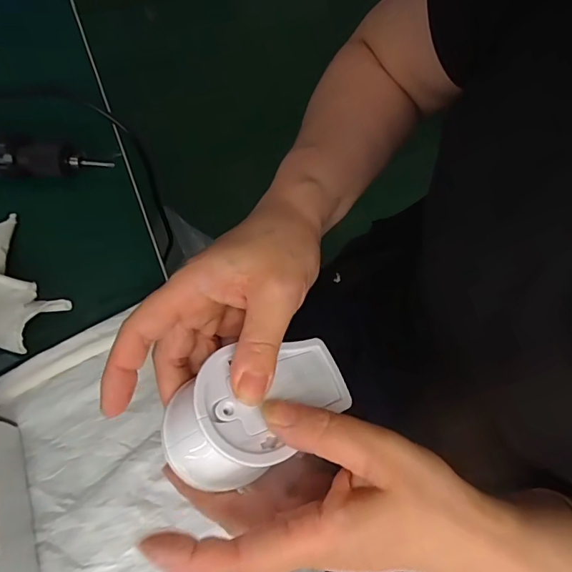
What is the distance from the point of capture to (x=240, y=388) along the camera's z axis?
22.7 cm

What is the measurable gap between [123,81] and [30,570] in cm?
139.4

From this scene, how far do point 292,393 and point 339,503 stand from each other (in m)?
0.059

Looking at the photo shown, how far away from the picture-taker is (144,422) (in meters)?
0.309

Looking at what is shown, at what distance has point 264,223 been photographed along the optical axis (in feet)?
0.810

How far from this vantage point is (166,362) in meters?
0.262

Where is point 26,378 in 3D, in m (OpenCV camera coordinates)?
(-0.176, 0.062, 0.317)

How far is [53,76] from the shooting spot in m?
0.777

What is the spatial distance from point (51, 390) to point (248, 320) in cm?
17.3

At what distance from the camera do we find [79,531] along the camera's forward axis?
0.279 meters

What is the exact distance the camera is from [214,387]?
22.8 centimetres

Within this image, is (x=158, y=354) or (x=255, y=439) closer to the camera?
(x=255, y=439)

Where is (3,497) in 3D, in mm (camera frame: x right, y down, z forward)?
(-168, 126, 284)

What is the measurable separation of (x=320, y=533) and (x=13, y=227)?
1.102 ft

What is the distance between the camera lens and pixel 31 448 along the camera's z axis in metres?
0.304

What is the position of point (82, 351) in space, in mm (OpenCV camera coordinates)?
(-143, 46, 326)

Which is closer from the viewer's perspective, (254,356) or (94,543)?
(254,356)

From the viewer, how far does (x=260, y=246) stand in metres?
0.237

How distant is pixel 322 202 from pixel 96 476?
223 millimetres

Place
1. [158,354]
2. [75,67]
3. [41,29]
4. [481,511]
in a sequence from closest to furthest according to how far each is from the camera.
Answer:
[481,511] → [158,354] → [41,29] → [75,67]

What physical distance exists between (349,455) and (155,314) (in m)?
0.119

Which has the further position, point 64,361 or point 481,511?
point 64,361

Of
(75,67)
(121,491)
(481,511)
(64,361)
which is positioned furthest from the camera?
(75,67)
